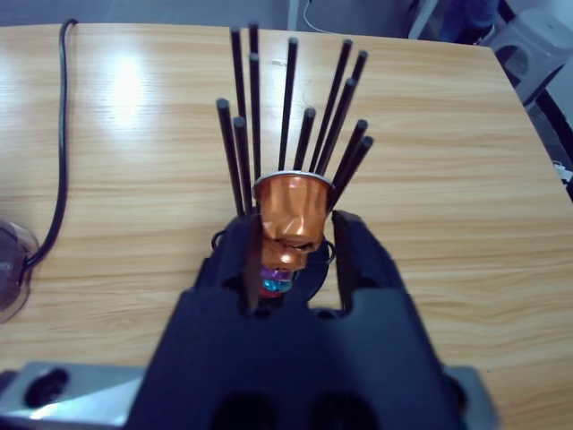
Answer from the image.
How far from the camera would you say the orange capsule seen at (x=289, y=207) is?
4.3 in

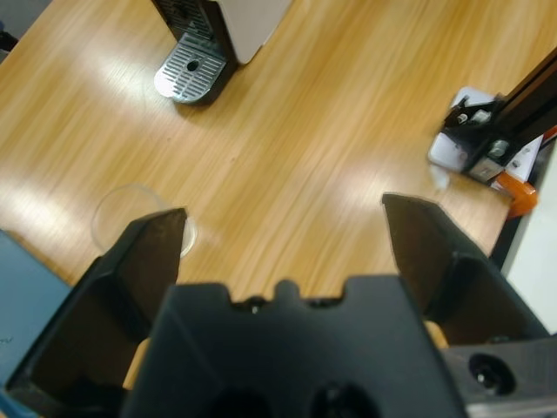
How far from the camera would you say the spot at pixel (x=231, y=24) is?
11.9 in

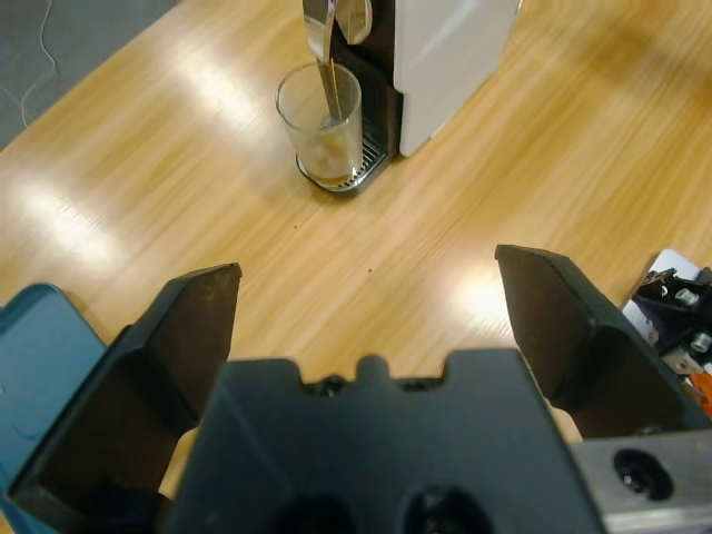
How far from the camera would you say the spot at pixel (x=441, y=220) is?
14.3 in

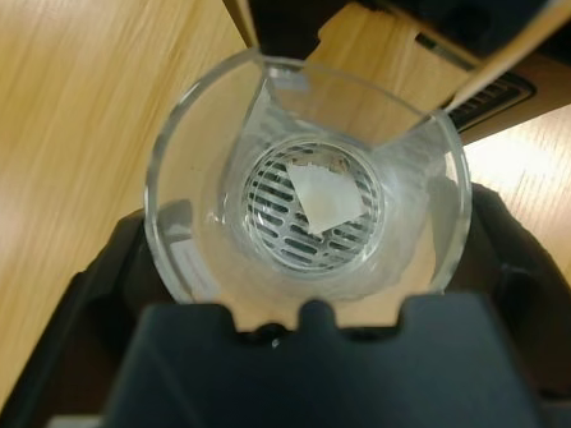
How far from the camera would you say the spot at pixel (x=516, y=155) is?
7.2 in

